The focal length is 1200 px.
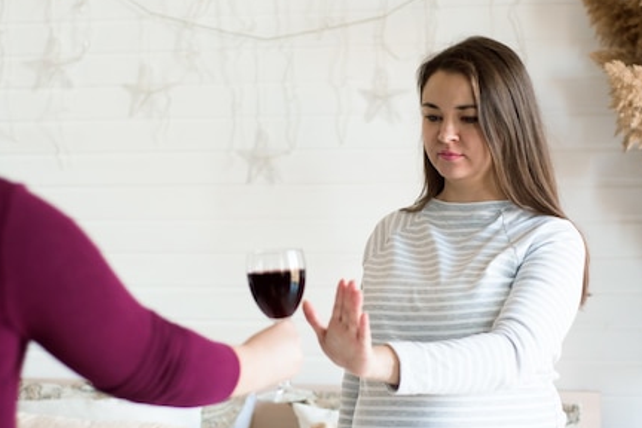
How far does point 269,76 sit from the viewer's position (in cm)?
388

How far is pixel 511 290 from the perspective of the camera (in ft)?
6.84

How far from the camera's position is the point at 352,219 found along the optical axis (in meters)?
3.82

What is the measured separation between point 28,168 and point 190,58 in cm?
69

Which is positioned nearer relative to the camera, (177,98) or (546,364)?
(546,364)

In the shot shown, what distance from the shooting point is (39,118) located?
407 cm

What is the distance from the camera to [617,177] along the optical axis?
3.63m

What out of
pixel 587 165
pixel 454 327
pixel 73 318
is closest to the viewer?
pixel 73 318

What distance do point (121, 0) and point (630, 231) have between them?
1812 mm

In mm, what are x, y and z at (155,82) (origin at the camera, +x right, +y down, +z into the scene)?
(-548, -435, 3956)

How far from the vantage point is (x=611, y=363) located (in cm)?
365

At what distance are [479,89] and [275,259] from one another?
0.66 metres

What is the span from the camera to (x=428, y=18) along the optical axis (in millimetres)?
3748

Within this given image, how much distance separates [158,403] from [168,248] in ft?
9.08

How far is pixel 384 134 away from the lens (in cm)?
380

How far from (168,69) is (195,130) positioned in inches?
8.7

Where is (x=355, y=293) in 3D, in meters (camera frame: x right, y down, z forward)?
(0.05, 0.11, 1.69)

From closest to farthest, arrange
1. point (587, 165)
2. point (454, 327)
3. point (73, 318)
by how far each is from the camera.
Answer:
point (73, 318), point (454, 327), point (587, 165)

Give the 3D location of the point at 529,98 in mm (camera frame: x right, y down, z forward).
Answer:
(406, -224, 2328)

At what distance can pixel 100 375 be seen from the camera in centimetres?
117

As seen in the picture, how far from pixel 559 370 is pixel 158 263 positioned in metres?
1.35

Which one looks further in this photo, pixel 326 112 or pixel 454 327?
pixel 326 112

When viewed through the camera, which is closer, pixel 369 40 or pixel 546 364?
pixel 546 364
